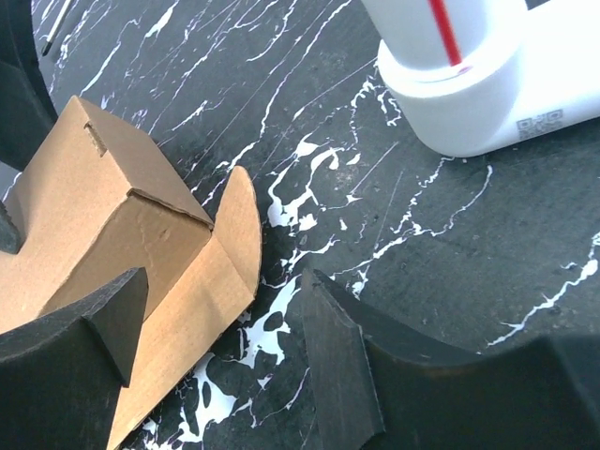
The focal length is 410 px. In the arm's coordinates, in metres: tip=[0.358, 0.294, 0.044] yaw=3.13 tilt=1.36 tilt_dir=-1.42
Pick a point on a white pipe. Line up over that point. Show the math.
White pipe: pixel (541, 75)
Where the gripper would land: (250, 289)
Offset right in the image ≈ 0.108 m
Offset up in the image ≈ 0.030 m
Image right, in the arm's axes = (cos(yaw), sin(yaw)) = (cos(3.13), sin(3.13)) = (-1.000, 0.012)
Image up, in the arm's axes = (-sin(yaw), cos(yaw)) = (-0.012, -1.000)
Move = offset right · image right + offset up · image up = 0.108 · (-1.000, 0.012) + 0.030 · (-0.012, -1.000) = (-0.108, -0.029) m
New position = tip + move = (0.358, 0.294) + (-0.108, -0.029) = (0.250, 0.265) m
Distance to move = √((-0.108)² + (-0.029)²) = 0.112 m
Lined up already (within 0.02 m)? 0.112 ≥ 0.02, so no
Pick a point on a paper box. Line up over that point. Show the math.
Paper box: pixel (108, 213)
Where the gripper would land: (250, 289)
Offset right in the image ≈ -0.033 m
Offset up in the image ≈ 0.025 m
Image right, in the arm's axes = (cos(yaw), sin(yaw)) = (cos(3.13), sin(3.13)) = (-1.000, 0.012)
Image up, in the arm's axes = (-sin(yaw), cos(yaw)) = (-0.012, -1.000)
Move = offset right · image right + offset up · image up = -0.033 · (-1.000, 0.012) + 0.025 · (-0.012, -1.000) = (0.033, -0.025) m
New position = tip + move = (0.358, 0.294) + (0.033, -0.025) = (0.391, 0.269) m
Distance to move = √(0.033² + (-0.025)²) = 0.041 m
Lined up already (within 0.02 m)? 0.041 ≥ 0.02, so no
